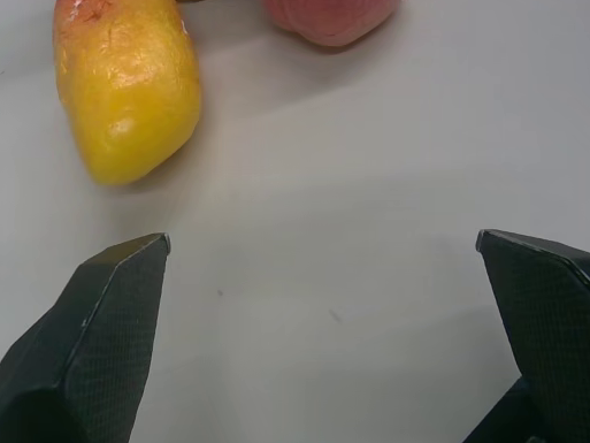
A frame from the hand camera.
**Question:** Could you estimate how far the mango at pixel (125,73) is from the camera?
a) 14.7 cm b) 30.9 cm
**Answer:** a

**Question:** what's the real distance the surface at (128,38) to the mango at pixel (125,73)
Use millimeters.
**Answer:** 15 mm

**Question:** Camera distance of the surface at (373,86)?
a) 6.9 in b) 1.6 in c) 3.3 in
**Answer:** a

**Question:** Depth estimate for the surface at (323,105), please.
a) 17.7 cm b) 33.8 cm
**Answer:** a

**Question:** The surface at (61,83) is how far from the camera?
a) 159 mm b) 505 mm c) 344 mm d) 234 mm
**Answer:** a

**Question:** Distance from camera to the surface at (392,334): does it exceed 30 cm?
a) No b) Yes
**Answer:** a

